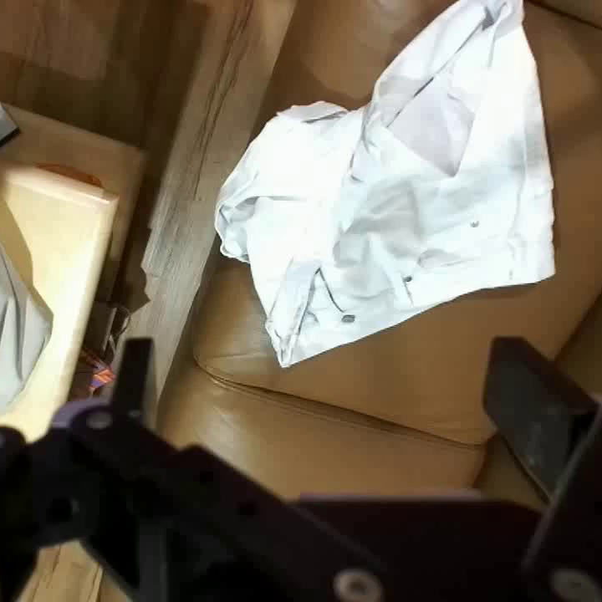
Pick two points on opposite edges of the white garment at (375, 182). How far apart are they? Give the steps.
Actual size ≈ 39.3 cm
Edge pixels: (220, 235), (543, 125)
Size in pixels = √((543 - 220)² + (235 - 125)²) = 341 px
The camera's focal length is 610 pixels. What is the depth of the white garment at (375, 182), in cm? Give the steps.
Distance = focal length × actual size / size in pixels = 610 × 39.3 / 341 = 70.3 cm
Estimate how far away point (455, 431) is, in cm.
94.7
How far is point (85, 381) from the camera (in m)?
1.171
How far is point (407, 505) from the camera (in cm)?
9.6
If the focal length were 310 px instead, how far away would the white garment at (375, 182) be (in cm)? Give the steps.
Distance = focal length × actual size / size in pixels = 310 × 39.3 / 341 = 35.7 cm
